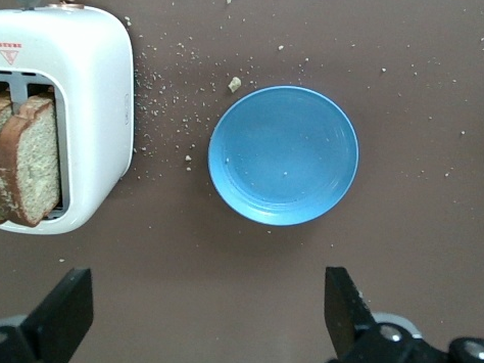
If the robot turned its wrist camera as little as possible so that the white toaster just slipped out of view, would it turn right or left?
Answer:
right
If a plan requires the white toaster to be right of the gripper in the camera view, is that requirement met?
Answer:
no
